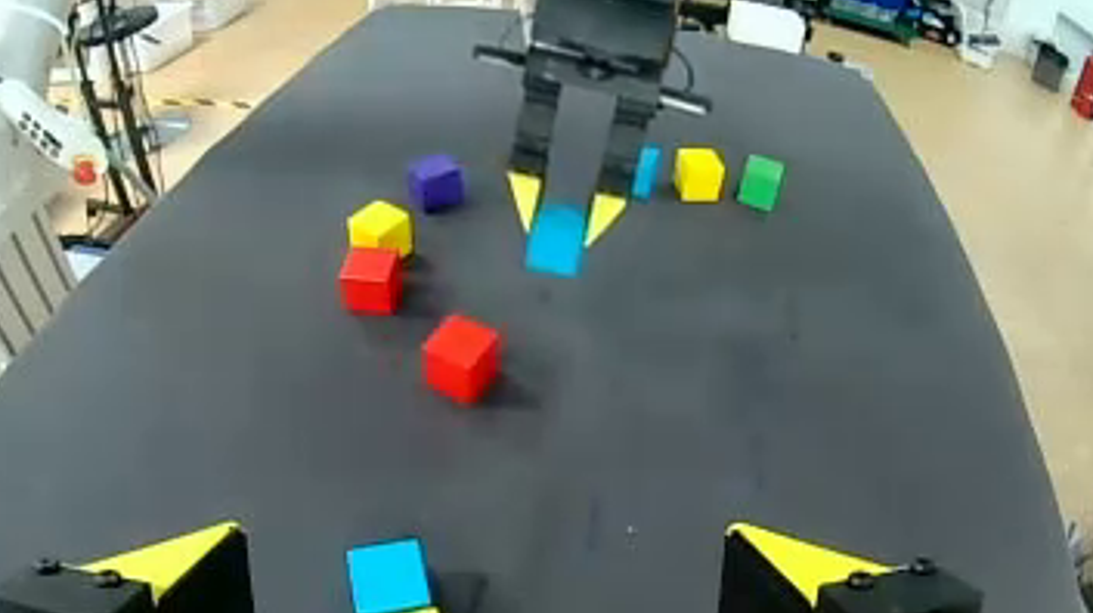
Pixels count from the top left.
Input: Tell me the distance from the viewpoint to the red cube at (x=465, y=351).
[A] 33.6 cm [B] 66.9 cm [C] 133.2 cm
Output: A
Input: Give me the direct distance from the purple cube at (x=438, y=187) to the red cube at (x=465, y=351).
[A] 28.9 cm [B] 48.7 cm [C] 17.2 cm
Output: C
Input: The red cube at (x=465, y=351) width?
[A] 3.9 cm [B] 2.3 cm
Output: A
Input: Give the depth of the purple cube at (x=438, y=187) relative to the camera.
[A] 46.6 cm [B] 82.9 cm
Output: A
